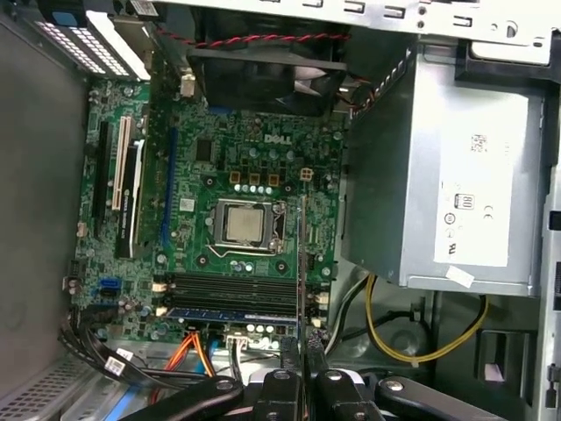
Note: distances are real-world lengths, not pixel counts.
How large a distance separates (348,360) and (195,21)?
316 mm

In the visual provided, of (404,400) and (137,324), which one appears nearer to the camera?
(404,400)

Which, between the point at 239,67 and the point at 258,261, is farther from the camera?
the point at 258,261

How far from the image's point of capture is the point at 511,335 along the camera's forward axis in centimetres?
19.9

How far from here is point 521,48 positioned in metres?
0.188

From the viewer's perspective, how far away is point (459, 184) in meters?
0.198

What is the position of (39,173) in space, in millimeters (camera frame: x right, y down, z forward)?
(-189, -33, 271)

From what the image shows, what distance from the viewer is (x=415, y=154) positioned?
7.76 inches

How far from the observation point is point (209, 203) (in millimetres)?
331

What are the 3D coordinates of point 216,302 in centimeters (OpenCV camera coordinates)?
(-5.8, 8.1, 32.4)

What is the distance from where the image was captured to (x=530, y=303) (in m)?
0.209

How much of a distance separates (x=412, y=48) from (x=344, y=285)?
220 mm

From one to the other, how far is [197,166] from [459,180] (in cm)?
22.6

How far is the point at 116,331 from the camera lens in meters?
0.321

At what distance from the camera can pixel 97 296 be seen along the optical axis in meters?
0.321

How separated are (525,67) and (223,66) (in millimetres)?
169

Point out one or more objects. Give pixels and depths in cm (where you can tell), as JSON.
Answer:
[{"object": "ram", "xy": [304, 264]}, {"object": "blue strip", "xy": [232, 312], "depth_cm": 31.8}]

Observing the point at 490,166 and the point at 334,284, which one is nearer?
the point at 490,166
